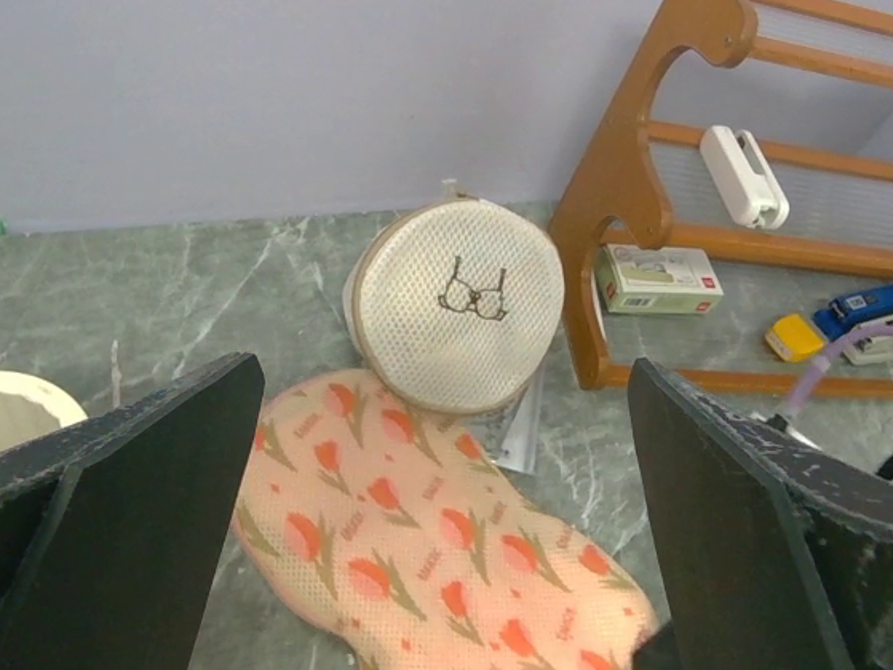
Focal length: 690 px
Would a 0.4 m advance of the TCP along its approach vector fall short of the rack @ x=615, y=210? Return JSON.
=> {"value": false}
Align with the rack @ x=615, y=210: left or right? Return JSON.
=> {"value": "right"}
